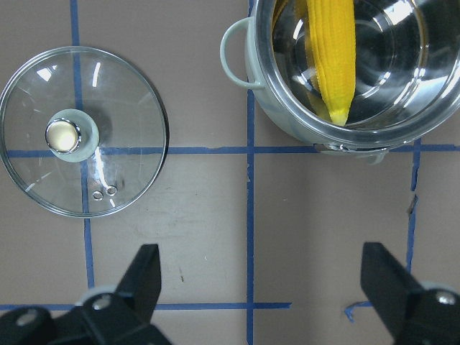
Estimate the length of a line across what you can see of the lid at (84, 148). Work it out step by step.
Real size ≈ 24.0 cm
Edge pixels: (84, 47), (84, 217)
Apparent size = 217 − 47 = 170 px
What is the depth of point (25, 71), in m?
0.461
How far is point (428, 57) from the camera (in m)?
0.385
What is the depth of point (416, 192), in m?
0.493
